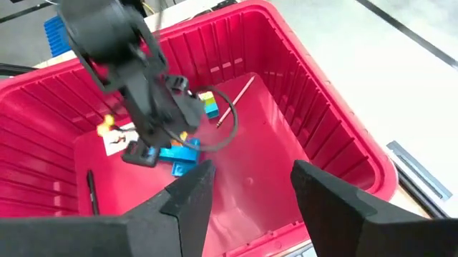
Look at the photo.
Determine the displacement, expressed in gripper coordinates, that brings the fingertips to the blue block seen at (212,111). 5.9 centimetres left / 9.3 centimetres down / 41.6 centimetres forward
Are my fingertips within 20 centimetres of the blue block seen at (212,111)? no
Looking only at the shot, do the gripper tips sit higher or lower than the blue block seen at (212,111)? lower
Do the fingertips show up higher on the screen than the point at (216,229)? yes
